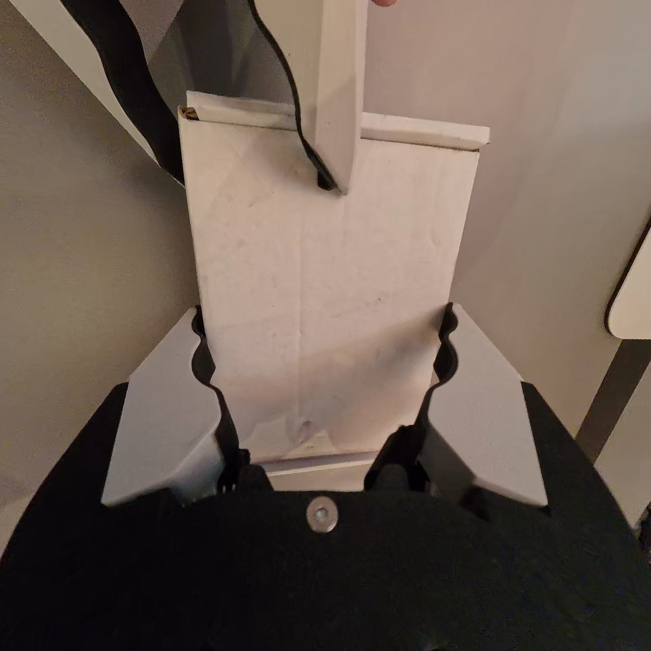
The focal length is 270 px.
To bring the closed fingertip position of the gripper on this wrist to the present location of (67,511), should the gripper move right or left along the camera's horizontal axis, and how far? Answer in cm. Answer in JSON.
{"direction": "left", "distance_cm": 5.0}

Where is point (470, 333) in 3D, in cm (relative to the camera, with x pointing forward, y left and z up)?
(10.4, -5.5, -0.3)

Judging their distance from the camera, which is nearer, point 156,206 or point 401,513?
point 401,513

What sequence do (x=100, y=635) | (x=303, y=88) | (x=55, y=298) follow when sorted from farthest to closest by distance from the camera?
(x=55, y=298) → (x=303, y=88) → (x=100, y=635)

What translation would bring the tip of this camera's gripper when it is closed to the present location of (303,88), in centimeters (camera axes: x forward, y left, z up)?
(-8.6, 0.6, 4.3)

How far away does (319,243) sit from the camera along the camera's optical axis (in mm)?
104

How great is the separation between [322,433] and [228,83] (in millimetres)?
168

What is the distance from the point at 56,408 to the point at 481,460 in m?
0.215

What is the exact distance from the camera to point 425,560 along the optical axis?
4.4 cm

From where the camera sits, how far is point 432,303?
0.122m

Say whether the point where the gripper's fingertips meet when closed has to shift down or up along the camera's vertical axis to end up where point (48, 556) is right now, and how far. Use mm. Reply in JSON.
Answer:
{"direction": "down", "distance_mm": 55}

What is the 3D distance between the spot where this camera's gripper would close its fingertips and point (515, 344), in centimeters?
16.2

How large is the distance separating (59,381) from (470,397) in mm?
205

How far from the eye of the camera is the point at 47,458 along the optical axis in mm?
169

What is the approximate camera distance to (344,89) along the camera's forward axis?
0.068 metres

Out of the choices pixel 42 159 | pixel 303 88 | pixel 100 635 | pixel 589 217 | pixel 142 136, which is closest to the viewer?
pixel 100 635

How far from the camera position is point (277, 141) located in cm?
9.0

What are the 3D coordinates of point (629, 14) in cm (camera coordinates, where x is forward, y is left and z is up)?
(14.3, -15.9, 16.2)

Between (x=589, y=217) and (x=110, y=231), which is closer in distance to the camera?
(x=110, y=231)

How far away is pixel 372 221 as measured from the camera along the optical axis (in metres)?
0.105

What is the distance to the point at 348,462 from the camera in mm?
146

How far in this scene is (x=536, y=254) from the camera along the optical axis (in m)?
0.186

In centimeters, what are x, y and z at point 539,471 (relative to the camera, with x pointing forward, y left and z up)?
(6.0, -4.7, -3.2)

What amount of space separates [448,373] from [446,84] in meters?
0.147

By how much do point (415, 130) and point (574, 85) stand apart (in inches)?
5.40

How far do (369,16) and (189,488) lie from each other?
192 mm

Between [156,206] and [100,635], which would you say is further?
[156,206]
